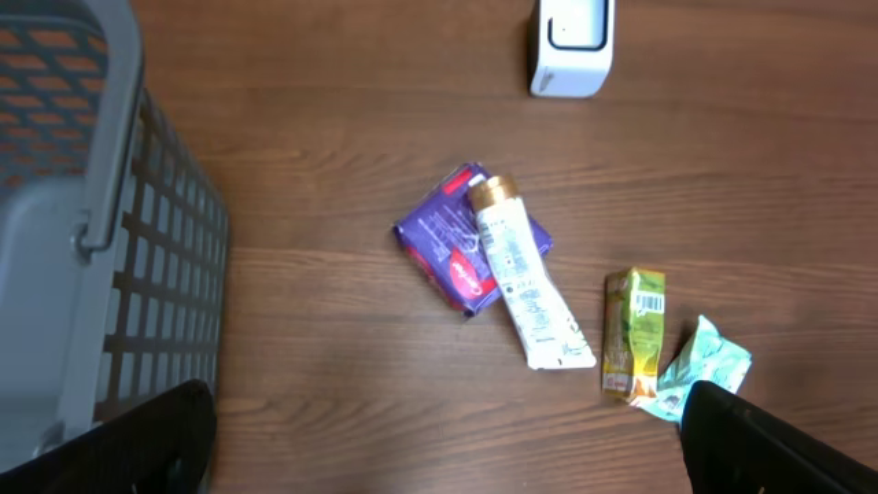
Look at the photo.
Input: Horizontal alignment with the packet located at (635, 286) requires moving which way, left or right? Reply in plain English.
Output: Right, judging by the image.
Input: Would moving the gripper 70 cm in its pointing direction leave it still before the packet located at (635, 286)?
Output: no
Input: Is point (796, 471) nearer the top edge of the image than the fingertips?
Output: No.
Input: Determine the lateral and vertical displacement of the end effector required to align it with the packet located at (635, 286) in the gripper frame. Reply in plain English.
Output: The gripper should go 20.4 cm to the right and 16.8 cm down.
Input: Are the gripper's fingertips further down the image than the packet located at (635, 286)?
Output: Yes.
